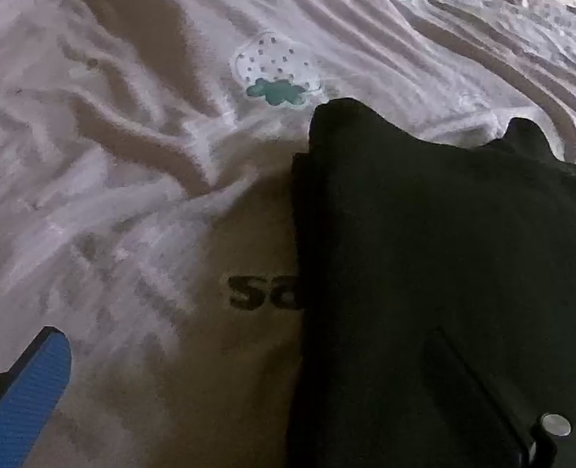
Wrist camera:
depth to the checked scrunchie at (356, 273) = Checked scrunchie not found.
Distance (the black garment at (524, 315), point (64, 236)) = 21.4 centimetres.
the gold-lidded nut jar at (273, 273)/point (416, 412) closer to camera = No gold-lidded nut jar in view.
